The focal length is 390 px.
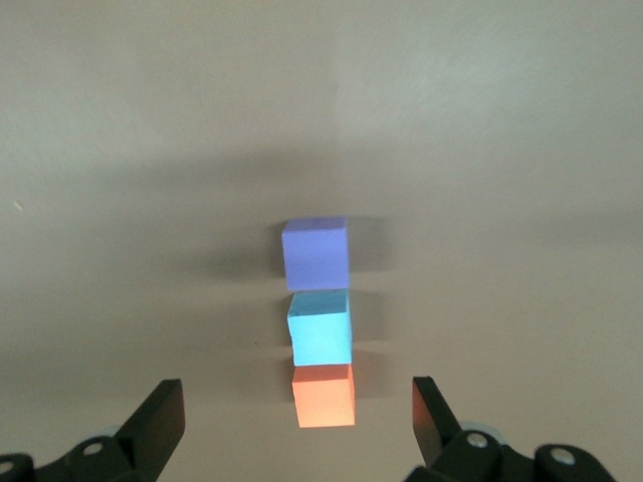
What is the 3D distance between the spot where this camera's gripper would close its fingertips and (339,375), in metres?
0.279

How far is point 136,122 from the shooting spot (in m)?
0.408

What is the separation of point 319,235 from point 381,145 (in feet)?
0.381

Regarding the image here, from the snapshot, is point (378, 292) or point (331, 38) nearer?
point (331, 38)

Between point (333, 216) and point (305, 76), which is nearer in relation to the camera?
point (305, 76)

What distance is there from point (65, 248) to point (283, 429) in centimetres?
35.5

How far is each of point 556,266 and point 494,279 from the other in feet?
0.215

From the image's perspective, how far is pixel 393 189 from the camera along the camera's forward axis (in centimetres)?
40.9

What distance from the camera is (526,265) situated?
0.422m

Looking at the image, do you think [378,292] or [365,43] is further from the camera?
[378,292]

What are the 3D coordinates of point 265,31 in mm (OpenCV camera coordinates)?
(-56, -204, 372)

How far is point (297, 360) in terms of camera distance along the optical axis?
1.365ft

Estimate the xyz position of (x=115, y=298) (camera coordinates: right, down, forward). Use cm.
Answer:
(-25.7, 6.9, 47.5)

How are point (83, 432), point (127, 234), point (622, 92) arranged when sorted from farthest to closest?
point (83, 432), point (127, 234), point (622, 92)

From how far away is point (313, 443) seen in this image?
0.519m

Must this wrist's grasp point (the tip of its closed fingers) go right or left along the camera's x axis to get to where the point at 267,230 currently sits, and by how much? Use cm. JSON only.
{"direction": "left", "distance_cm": 5.2}

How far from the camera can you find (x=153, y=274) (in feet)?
1.512

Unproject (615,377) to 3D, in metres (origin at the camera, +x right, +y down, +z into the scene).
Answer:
(0.343, 0.159, 0.454)

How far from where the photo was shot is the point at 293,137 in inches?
15.77

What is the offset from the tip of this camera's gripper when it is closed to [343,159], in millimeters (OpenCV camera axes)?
(31, -146, 240)

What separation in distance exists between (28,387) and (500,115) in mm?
677

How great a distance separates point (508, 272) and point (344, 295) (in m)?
0.183

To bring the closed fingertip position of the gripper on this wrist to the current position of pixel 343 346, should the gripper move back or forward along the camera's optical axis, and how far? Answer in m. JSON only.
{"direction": "forward", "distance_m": 0.241}

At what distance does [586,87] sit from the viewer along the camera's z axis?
36.5 cm

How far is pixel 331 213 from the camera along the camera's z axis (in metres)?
0.422

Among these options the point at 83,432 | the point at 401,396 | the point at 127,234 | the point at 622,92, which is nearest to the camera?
the point at 622,92

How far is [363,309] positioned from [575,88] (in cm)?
30.9
